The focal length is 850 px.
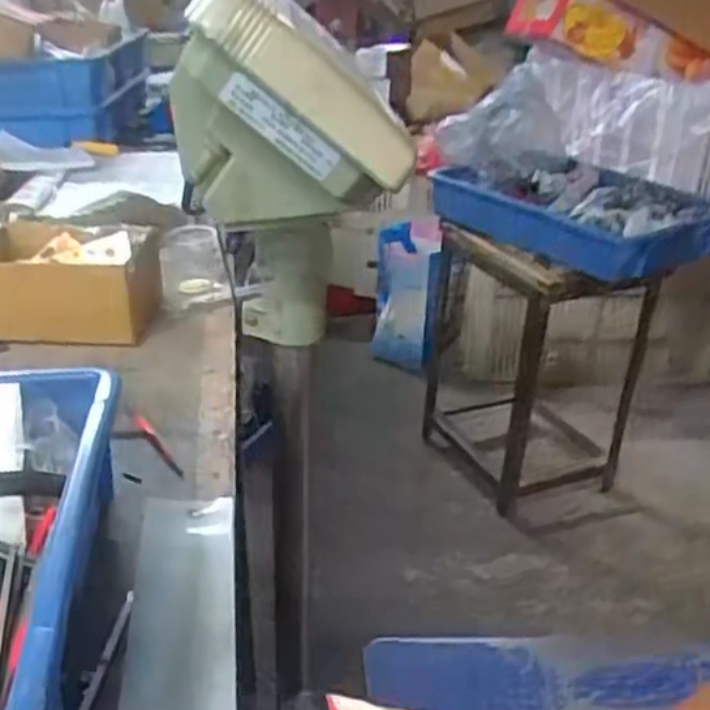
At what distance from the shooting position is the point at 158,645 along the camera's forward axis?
0.398 m

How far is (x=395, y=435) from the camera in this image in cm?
173.2

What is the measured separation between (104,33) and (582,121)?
93.7 centimetres

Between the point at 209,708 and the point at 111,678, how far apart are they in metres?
0.055

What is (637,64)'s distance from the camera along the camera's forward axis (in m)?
1.650

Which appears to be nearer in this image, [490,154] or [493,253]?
[493,253]

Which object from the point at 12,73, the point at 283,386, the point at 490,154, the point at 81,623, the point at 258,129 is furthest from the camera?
the point at 283,386

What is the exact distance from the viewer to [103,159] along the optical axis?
1230mm

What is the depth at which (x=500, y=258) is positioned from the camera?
1.414 meters

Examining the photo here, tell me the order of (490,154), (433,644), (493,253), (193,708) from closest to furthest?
(193,708), (433,644), (493,253), (490,154)

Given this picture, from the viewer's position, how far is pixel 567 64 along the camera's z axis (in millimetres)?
1890

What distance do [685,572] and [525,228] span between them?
599mm

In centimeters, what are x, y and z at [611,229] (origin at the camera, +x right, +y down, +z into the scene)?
(36.2, -17.5, 128.8)

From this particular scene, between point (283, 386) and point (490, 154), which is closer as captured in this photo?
point (490, 154)

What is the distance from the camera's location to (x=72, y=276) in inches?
25.87

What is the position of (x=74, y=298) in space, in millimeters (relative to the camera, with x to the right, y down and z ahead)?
(-224, -45, 669)

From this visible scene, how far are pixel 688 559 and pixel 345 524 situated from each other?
0.554 metres

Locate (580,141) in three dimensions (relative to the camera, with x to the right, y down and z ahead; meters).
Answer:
(0.439, -0.416, 1.789)

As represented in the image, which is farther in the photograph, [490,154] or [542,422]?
[542,422]

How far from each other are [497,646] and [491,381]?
0.853 m

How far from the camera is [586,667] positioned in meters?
1.082

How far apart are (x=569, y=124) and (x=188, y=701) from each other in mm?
1627

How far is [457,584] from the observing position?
4.464 ft
